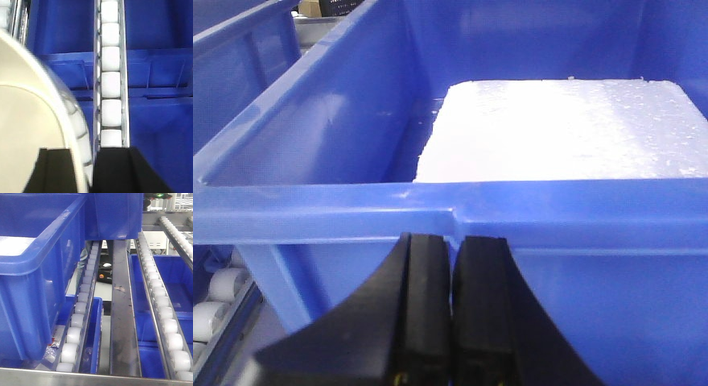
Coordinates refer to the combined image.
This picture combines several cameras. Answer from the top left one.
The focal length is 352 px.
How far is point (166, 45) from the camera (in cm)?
84.6
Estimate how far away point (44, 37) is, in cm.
80.5
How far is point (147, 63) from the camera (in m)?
0.70
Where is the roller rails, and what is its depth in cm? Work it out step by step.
Location: (108, 39)
Edge pixels: (94, 35), (125, 35)
Apparent size = 125 - 94 = 31 px
Actual size ~ 3.8 cm
Distance from the camera = focal length * actual size / apparent size = 352 * 3.8 / 31 = 43.1 cm
